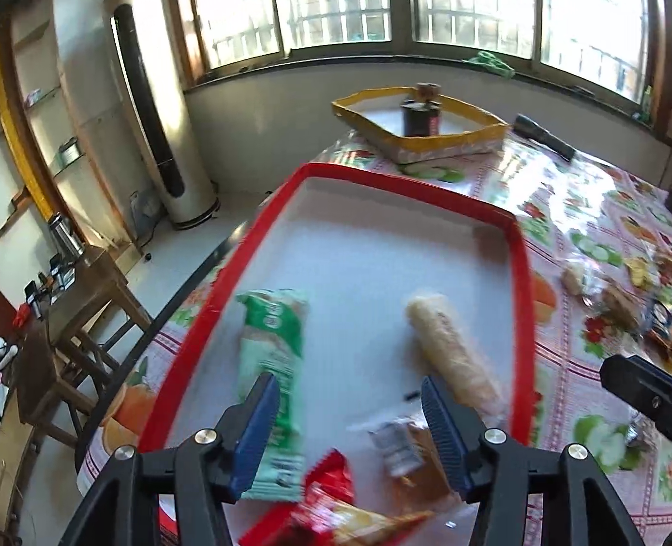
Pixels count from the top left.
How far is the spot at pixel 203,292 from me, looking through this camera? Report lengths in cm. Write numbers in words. Twenty-three centimetres.
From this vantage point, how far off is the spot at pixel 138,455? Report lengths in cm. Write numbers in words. Six centimetres.
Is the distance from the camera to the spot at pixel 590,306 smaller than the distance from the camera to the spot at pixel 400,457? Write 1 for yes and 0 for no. 0
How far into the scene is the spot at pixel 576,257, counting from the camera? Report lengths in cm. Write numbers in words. Twenty-six centimetres.
